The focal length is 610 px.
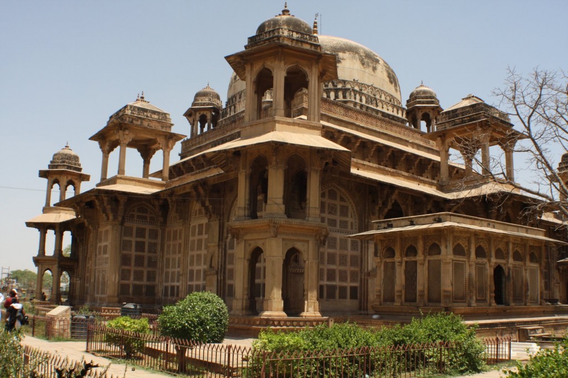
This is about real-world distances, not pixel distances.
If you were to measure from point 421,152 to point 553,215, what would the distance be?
716 cm

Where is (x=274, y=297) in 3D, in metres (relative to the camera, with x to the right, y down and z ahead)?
(-0.27, 3.21, 17.97)

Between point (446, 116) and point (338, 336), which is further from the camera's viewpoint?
point (446, 116)

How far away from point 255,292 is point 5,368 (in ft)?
47.4

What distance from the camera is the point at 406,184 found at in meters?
23.4

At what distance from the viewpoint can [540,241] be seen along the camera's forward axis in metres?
21.3

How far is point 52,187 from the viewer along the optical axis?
117 ft

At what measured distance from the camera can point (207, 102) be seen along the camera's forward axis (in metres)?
33.9

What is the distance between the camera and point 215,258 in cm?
2359

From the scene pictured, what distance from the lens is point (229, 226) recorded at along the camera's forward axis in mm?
19297

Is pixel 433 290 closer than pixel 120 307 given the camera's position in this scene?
Yes

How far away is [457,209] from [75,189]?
73.3 ft

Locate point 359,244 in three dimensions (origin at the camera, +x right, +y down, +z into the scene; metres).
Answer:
(2.79, 2.07, 22.53)

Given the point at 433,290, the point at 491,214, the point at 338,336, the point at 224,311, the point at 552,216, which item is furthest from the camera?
the point at 552,216

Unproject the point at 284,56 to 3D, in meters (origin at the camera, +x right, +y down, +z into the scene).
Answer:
(0.03, -4.34, 19.83)

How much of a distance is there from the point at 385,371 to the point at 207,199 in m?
14.2

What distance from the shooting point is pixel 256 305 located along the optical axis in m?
21.6

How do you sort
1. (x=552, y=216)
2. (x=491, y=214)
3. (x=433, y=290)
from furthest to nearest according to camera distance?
(x=552, y=216), (x=491, y=214), (x=433, y=290)

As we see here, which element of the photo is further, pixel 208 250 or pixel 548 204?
pixel 208 250

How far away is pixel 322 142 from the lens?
1934cm

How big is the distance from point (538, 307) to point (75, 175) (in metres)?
26.0

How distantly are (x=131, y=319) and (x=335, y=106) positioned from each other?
1395 cm

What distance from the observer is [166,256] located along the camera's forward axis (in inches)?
1065
